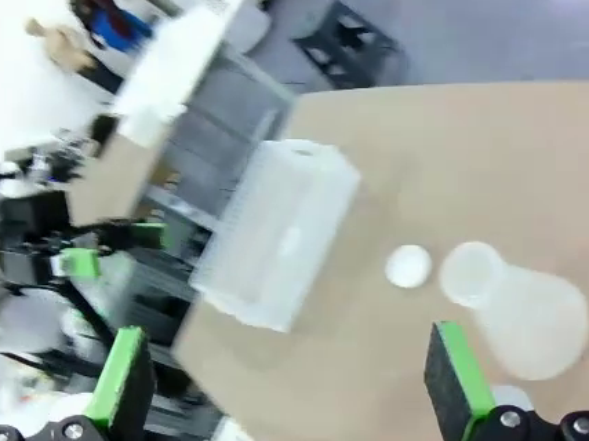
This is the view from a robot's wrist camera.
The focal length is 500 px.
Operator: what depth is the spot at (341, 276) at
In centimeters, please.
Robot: 69.6 cm
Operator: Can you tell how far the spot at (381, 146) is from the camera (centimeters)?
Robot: 75.7 cm
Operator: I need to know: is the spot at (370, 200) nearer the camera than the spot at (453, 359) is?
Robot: No
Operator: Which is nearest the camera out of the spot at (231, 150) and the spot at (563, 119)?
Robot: The spot at (563, 119)
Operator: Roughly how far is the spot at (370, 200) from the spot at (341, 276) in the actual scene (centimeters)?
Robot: 11.8 cm
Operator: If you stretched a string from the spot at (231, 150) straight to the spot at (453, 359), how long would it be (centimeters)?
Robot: 312.9 cm
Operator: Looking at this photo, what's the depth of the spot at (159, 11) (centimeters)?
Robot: 426.6 cm
